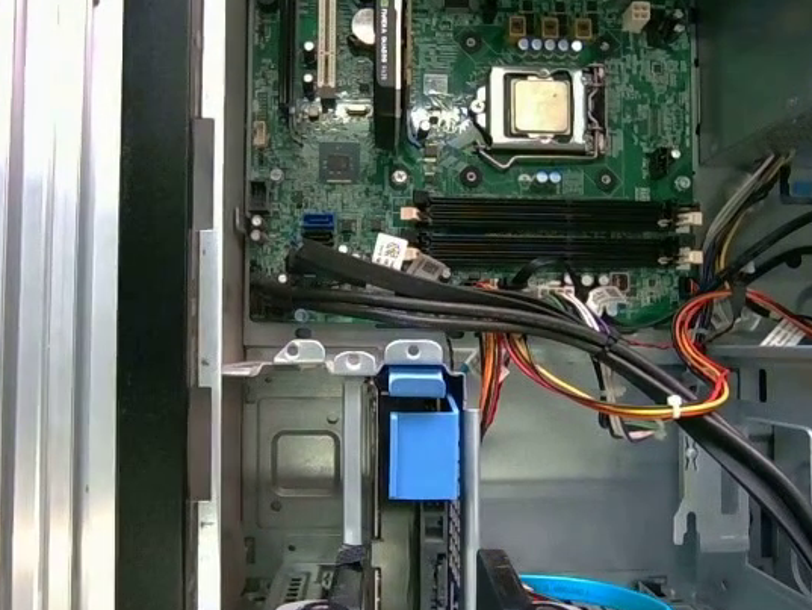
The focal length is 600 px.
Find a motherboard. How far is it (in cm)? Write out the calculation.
Location: (464, 123)
Opposite edges: (250, 141), (691, 141)
Size in the image = 691 - 250 = 441 px
Real size ~ 24.5 cm
Distance from the camera = focal length * real size / size in the image = 600 * 24.5 / 441 = 33.3 cm
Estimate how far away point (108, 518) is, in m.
0.329
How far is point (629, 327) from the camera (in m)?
0.325
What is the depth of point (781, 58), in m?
0.275
